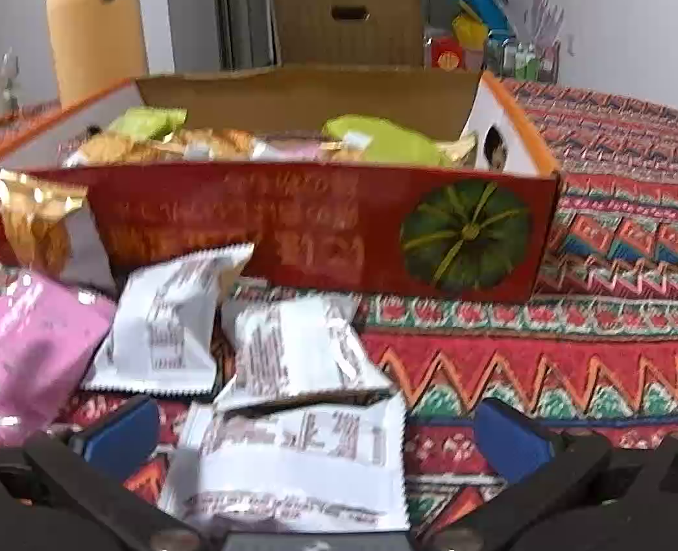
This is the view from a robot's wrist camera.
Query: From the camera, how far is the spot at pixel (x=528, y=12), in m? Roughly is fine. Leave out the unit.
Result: 2.12
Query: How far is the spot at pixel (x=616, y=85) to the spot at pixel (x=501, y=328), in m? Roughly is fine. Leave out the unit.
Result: 1.46
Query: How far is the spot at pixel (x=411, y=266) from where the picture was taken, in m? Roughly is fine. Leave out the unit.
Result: 0.22
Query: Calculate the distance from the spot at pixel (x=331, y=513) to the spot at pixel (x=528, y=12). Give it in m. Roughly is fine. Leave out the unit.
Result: 2.66
